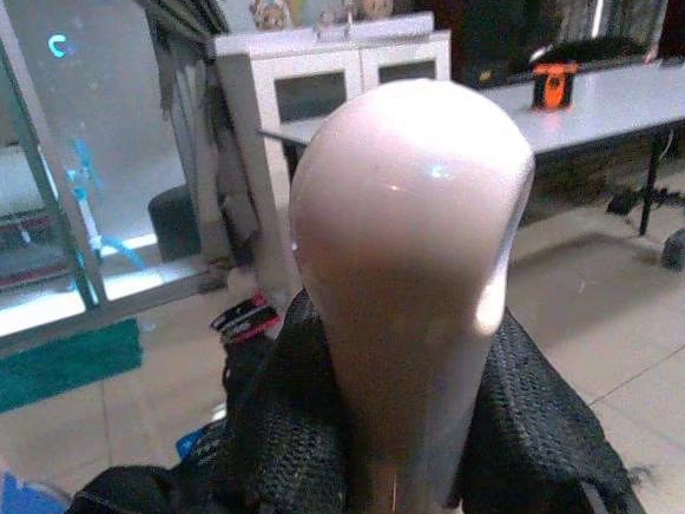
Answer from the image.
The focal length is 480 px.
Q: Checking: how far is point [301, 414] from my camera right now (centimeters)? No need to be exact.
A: 6 centimeters
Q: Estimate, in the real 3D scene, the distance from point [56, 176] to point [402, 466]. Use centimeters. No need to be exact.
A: 170 centimeters
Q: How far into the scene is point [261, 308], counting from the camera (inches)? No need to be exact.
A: 38 inches
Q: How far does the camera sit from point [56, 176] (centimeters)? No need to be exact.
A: 149 centimeters
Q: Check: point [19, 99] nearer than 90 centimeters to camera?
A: no
